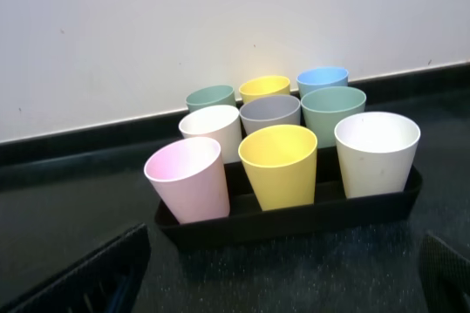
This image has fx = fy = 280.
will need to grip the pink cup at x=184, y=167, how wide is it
7 cm
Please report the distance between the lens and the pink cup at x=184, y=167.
32 cm
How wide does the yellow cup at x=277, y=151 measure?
7 cm
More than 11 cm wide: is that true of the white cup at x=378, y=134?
No
